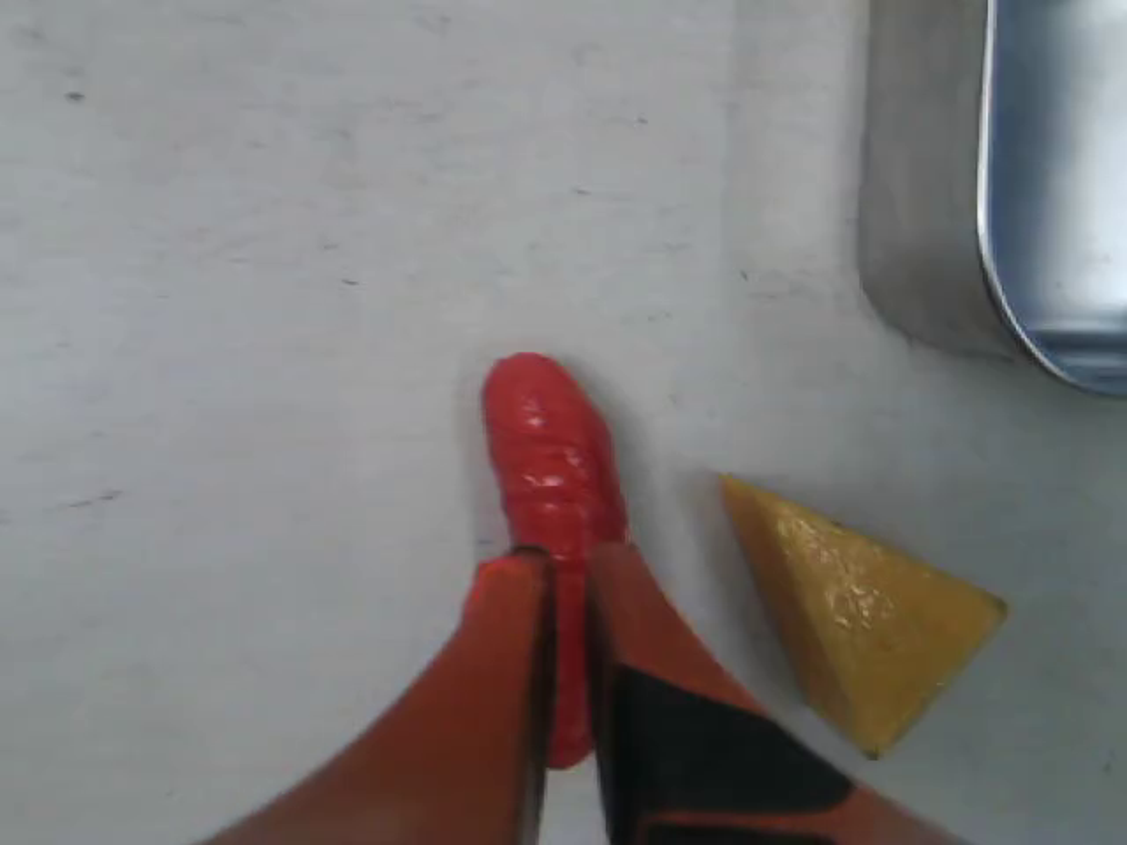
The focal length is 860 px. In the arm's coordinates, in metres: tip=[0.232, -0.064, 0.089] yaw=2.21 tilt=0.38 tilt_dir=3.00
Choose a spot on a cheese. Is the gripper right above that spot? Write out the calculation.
Cheese: at (877, 625)
Spot straight below the gripper: (461, 475)
Gap right in the picture ~ 0.089 m
Gap up in the picture ~ -0.031 m
Picture right, in the arm's axes = (cos(yaw), sin(yaw)) = (cos(2.21), sin(2.21)) = (-0.597, 0.803)
Picture up, in the arm's axes = (-sin(yaw), cos(yaw)) = (-0.803, -0.597)
Move = gap right * picture right + gap up * picture up = 0.089 * (-0.597, 0.803) + (-0.031) * (-0.803, -0.597) = (-0.028, 0.090) m
Goal = tip + move = (0.232, -0.064) + (-0.028, 0.090) = (0.204, 0.026) m
Length of the move = sqrt((-0.028)**2 + 0.090**2) = 0.094 m
Lined up (within 0.02 m)? 0.094 >= 0.02, so no
